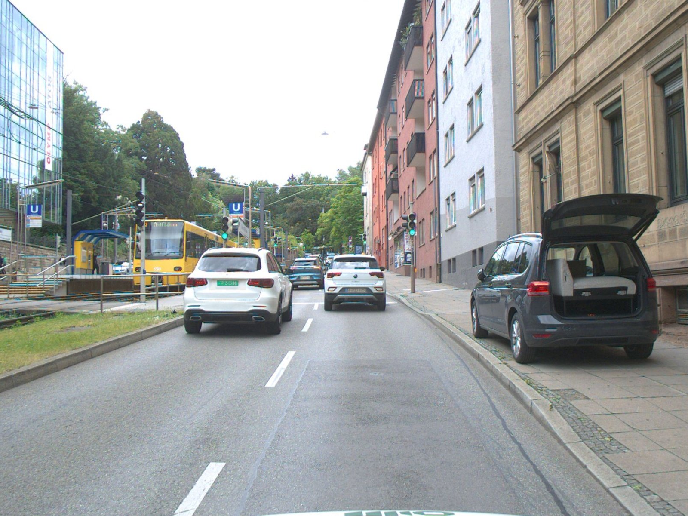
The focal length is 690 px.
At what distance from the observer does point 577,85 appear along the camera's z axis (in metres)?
14.7

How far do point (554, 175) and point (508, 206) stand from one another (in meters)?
5.40

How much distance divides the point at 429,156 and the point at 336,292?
60.6 feet

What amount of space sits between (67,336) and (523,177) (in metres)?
12.2

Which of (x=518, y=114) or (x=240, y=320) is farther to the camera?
(x=518, y=114)

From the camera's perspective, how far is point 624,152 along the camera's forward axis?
12880 millimetres

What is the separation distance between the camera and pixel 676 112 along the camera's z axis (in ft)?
36.7

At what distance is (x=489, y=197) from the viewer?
2283cm

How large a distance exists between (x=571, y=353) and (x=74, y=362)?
697 centimetres

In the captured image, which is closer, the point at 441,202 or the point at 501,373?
the point at 501,373

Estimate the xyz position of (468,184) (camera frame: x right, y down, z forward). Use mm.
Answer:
(4732, -2680, 26362)

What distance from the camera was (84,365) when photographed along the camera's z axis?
987 centimetres

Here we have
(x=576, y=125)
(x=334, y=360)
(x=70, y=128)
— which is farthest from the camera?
(x=70, y=128)

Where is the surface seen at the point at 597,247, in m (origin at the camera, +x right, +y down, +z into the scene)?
(3.79, -0.14, 10.29)

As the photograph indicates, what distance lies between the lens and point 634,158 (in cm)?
1209

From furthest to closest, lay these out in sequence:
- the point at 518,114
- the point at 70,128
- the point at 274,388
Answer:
the point at 70,128
the point at 518,114
the point at 274,388

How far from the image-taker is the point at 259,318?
1243 centimetres

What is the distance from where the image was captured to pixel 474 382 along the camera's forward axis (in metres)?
8.76

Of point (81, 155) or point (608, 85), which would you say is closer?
point (608, 85)

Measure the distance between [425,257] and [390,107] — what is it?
22.4 m

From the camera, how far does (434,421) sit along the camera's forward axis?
6.59 metres

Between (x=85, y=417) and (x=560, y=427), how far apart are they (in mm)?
4449

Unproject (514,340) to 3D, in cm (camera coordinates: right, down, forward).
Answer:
(234, 108, 947)
